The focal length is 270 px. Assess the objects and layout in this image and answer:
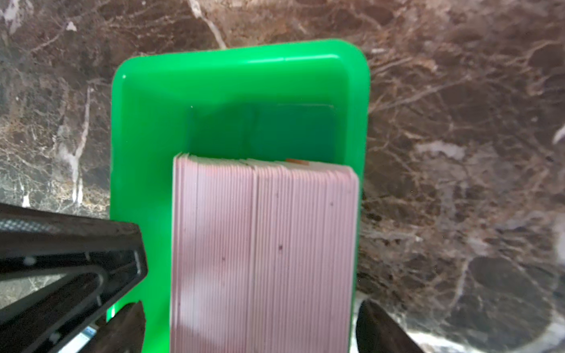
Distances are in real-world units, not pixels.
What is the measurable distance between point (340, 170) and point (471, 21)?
0.08 m

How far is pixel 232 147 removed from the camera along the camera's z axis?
131mm

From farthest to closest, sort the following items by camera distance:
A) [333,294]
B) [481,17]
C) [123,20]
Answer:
[123,20]
[481,17]
[333,294]

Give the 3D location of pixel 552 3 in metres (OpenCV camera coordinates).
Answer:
(0.091, -0.055, 0.103)

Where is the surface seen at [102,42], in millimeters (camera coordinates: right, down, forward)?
(-112, -77, 150)

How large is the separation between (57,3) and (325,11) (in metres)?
0.18

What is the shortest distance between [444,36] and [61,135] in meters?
0.22

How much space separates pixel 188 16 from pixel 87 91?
8.2 cm

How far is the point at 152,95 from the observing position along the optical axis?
0.11 m

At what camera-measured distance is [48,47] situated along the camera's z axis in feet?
0.53

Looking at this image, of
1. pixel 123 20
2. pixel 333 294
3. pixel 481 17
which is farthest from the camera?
pixel 123 20

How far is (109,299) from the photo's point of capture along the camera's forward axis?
88mm

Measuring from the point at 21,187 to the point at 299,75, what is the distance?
219 millimetres

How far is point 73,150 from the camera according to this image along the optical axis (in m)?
0.16

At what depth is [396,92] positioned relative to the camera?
0.12m

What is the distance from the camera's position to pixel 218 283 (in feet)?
0.29

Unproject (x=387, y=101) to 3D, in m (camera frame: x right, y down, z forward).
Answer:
(0.042, -0.029, 0.117)

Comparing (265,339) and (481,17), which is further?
(481,17)

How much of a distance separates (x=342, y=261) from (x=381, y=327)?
2.4cm

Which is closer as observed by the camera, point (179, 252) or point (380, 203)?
point (179, 252)

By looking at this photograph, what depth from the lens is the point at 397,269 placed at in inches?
4.74

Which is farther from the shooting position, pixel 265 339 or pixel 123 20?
pixel 123 20

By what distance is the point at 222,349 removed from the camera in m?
0.09
